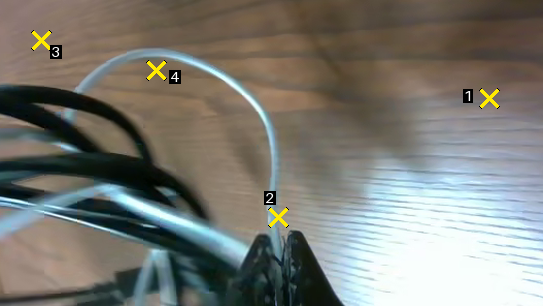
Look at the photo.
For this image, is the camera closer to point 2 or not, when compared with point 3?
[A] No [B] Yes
B
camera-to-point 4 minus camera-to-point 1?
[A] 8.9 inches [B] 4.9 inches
B
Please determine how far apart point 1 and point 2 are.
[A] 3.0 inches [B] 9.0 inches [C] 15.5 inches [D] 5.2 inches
D
